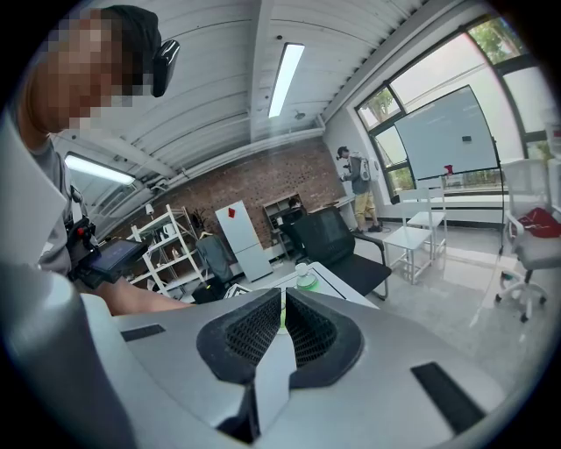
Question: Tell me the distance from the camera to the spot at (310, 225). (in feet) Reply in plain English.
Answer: Seen from the camera, the spot at (310, 225) lies at a depth of 3.9 ft.

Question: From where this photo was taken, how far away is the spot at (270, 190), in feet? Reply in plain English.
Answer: The depth at the spot at (270, 190) is 9.8 ft.

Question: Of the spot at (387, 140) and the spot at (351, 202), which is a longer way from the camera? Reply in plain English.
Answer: Ranking the spot at (387, 140) and the spot at (351, 202) by depth, the farther comes out as the spot at (351, 202).

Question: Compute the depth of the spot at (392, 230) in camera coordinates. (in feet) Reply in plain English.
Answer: From the lens, the spot at (392, 230) is about 6.9 ft away.

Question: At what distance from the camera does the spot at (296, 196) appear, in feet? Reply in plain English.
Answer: As far as I can tell, the spot at (296, 196) is 9.9 ft from the camera.

